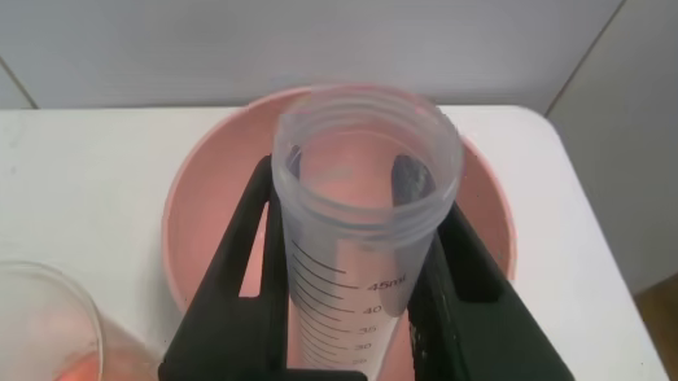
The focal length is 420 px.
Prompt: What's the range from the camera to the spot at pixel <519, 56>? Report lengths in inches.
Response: 11.5

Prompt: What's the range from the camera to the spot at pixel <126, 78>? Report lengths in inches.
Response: 11.0

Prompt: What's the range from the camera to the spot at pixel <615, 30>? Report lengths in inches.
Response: 11.0

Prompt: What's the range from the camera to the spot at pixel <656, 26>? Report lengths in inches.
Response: 11.0

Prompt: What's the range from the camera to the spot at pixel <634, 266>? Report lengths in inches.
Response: 24.4

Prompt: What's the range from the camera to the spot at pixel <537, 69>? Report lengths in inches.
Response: 11.9

